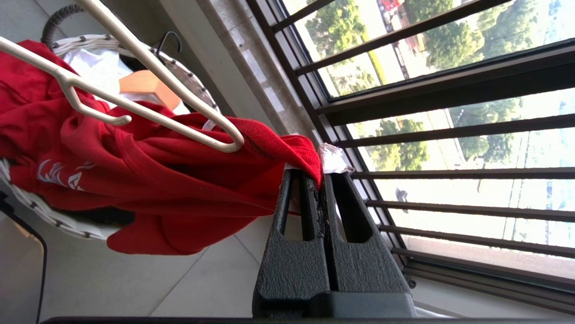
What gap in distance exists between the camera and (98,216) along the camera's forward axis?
53.4 centimetres

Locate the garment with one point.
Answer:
(157,180)

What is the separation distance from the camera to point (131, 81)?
0.537 metres

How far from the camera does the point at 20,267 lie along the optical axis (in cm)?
49.1

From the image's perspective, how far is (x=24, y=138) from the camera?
0.418 m

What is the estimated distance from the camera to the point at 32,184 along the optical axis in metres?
0.430

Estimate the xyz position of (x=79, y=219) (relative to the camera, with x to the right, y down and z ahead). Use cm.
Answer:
(-37.0, 9.9, 50.7)

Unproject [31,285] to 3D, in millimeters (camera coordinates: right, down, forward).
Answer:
(-448, 210, 499)

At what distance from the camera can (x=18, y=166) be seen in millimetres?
427

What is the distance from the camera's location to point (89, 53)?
20.24 inches

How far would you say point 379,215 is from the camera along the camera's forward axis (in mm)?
1379
